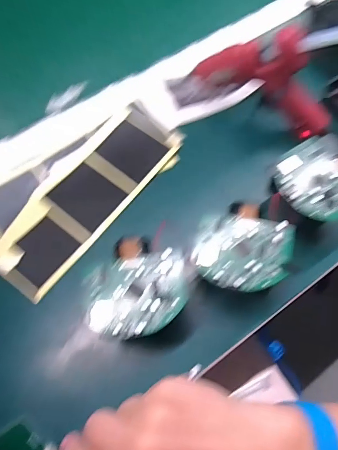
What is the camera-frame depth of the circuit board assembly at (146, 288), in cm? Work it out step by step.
Edge pixels: (85, 291), (192, 291)
Real size across the line of sight ≈ 10.1 cm
Size in the image = 192 − 85 = 107 px
Focal length ≈ 340 px
Depth = focal length × real size ÷ size in the image = 340 × 10.1 ÷ 107 = 32.1 cm
